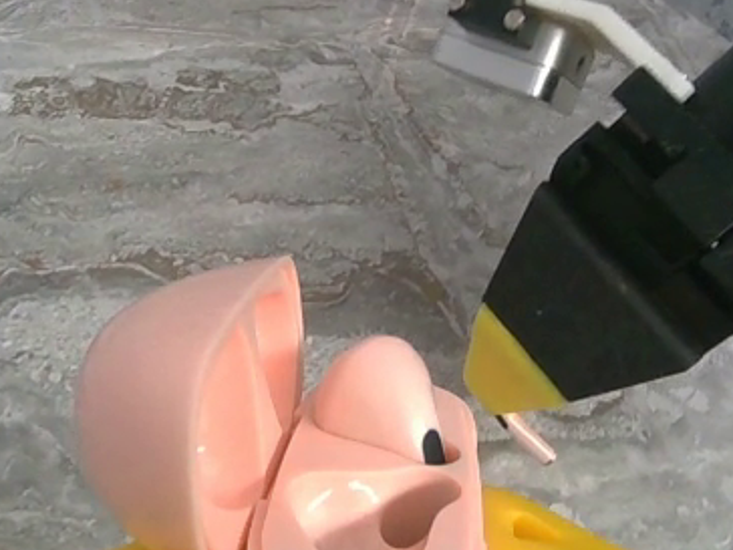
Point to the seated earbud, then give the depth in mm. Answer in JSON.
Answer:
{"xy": [373, 395], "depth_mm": 83}

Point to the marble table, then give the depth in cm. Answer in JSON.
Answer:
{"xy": [51, 33], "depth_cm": 34.9}

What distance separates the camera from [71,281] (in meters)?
0.27

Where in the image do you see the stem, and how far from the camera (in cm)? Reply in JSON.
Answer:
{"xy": [534, 444], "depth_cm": 26.3}

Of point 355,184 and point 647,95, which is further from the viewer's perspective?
point 355,184

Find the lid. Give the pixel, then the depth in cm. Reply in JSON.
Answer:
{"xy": [192, 416], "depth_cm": 5.9}

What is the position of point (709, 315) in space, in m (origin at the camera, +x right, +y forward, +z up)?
(0.086, 0.199, -0.010)

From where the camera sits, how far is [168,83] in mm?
350

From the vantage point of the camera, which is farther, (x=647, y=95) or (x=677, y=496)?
(x=677, y=496)

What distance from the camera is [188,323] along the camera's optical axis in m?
0.07

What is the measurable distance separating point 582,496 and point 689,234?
0.390 ft

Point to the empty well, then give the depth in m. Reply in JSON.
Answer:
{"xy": [383, 520], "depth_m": 0.077}

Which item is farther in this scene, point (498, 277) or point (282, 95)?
point (282, 95)

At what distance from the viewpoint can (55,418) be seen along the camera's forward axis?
0.23m

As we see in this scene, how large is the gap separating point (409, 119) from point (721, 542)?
226 mm

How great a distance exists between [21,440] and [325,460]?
0.583 ft

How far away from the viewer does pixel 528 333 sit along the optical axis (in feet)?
0.71

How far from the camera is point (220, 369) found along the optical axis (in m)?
0.07

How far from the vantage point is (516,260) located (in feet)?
0.70

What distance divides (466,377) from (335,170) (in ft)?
0.44

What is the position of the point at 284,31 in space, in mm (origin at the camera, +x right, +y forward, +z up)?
(-42, 406, 127)

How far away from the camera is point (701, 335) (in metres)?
0.20
